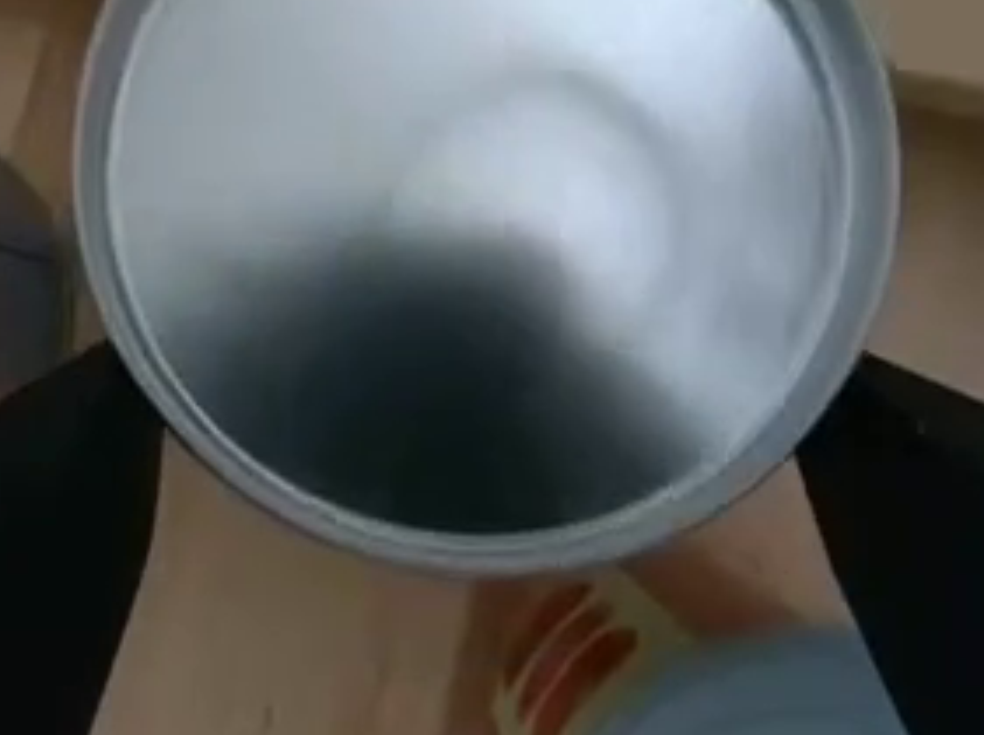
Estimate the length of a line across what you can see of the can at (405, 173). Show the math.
Physical span ≈ 6.4 cm
Edge pixels: (78, 173), (898, 173)
Span in the image = 898 - 78 = 820 px
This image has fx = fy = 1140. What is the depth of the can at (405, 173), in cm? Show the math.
Depth = focal length * physical span / span in the image = 1140 * 6.4 / 820 = 8.9 cm
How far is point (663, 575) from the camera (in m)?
0.17
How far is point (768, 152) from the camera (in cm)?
8.8
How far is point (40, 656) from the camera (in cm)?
7.7
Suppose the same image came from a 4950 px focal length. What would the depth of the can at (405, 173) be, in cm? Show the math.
Depth = focal length * physical span / span in the image = 4950 * 6.4 / 820 = 38.6 cm
